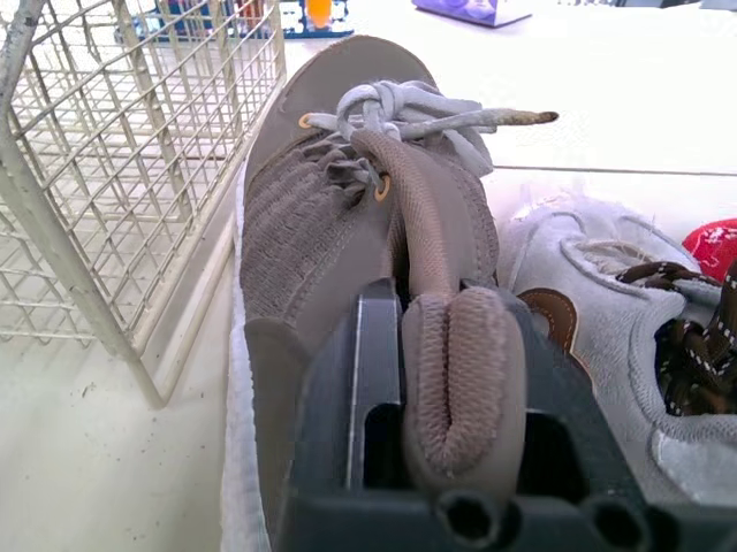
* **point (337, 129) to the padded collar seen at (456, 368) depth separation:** 0.079 meters
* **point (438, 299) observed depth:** 0.072 meters
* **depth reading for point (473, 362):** 0.061 meters
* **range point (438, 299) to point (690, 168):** 0.316 meters
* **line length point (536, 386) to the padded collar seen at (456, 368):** 0.011 meters
